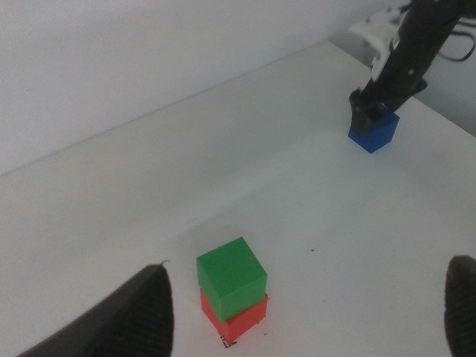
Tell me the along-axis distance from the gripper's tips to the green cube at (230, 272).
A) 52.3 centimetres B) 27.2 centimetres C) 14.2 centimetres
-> B) 27.2 centimetres
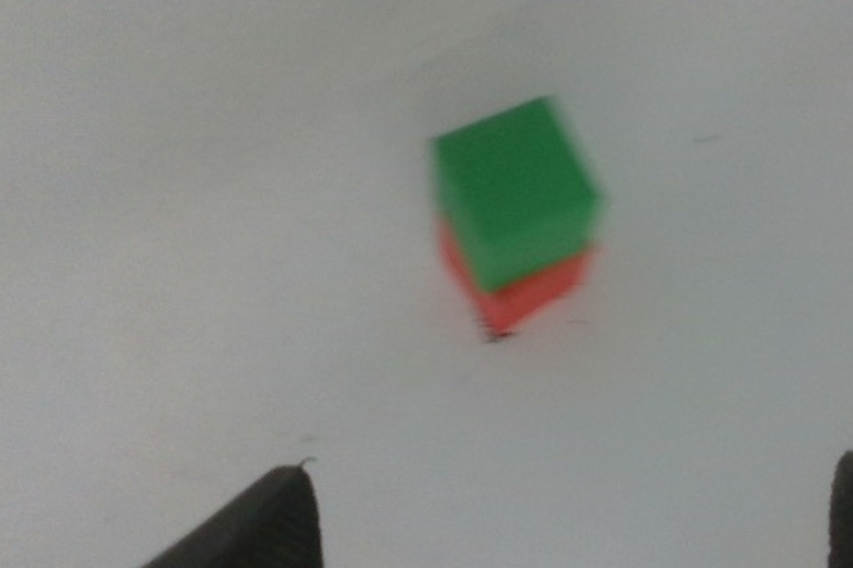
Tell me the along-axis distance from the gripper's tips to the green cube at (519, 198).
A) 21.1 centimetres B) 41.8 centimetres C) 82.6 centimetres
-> A) 21.1 centimetres
